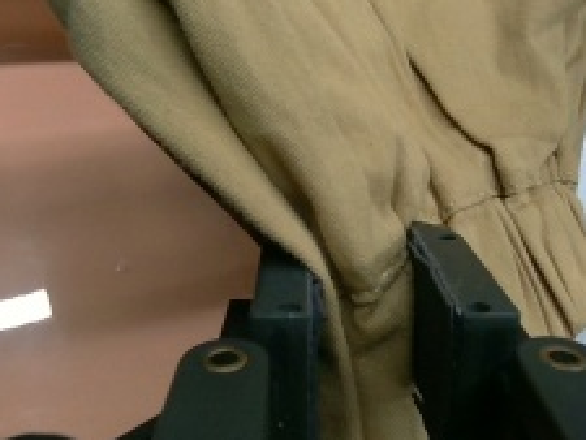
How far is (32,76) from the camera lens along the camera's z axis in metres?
0.282

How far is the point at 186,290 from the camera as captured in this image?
0.272 metres

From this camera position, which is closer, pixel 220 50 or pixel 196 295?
pixel 220 50

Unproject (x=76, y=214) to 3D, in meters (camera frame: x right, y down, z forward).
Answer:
(-0.100, -0.002, 0.266)

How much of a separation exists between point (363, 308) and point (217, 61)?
4.4 cm

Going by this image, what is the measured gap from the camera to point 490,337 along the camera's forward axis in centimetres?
7.4

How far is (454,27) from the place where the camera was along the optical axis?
14.3cm

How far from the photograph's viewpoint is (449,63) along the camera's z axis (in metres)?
0.137

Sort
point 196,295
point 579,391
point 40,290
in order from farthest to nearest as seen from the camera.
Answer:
point 196,295
point 40,290
point 579,391

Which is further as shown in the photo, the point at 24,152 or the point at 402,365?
the point at 24,152

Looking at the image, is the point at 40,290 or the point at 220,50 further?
the point at 40,290

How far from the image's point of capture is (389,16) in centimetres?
12.9

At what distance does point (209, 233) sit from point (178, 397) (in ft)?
0.746

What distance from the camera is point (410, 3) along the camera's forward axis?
5.39 inches

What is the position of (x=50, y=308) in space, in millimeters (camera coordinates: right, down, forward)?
(-105, 39, 248)

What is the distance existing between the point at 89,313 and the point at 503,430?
0.215 m

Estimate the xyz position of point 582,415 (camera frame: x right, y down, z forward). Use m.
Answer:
(0.031, 0.021, 0.059)

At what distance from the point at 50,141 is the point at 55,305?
0.259 feet

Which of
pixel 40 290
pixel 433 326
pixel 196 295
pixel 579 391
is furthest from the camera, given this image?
pixel 196 295

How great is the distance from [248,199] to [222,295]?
0.650ft

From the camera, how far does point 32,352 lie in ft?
0.785

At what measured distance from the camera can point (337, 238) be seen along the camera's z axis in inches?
3.44
